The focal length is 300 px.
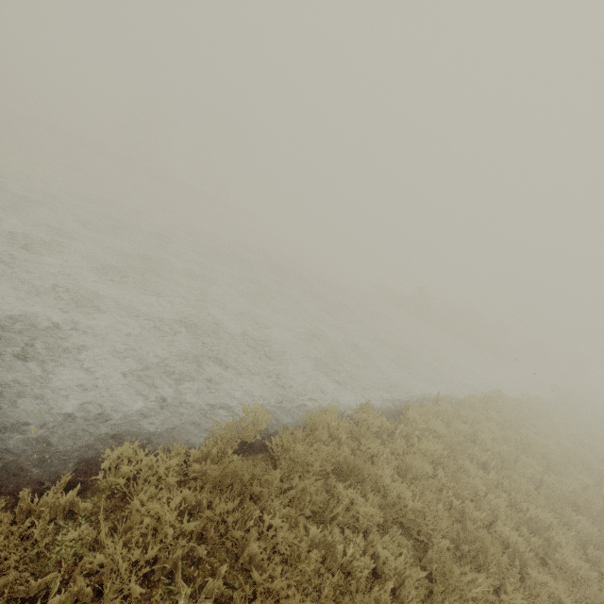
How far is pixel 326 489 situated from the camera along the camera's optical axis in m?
4.91

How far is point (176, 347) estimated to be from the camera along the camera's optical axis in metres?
7.08

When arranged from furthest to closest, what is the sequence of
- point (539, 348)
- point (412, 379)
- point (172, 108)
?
point (172, 108) → point (539, 348) → point (412, 379)

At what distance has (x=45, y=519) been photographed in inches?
113

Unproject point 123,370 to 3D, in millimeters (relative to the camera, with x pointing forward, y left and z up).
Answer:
(5621, 3329, -1274)

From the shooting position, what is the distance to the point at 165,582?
9.72 ft

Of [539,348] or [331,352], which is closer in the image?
[331,352]

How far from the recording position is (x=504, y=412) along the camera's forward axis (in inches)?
430

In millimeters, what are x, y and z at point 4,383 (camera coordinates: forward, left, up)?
(4328, 4267, -1170)

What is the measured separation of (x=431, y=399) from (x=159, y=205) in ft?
84.5

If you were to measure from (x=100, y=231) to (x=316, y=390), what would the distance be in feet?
36.1

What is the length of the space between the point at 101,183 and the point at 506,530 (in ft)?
98.5

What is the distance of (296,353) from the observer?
31.9 feet

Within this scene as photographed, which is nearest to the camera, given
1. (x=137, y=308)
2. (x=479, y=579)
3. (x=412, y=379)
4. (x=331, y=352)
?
(x=479, y=579)

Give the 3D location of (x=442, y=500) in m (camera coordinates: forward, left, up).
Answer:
(5.60, -2.60, -3.68)

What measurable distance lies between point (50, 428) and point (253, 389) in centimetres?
366

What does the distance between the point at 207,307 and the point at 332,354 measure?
471 cm

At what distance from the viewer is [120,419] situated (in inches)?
180

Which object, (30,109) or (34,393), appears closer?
(34,393)

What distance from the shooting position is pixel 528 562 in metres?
5.14

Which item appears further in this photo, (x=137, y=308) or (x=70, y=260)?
(x=70, y=260)

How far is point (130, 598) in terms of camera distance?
2.75m
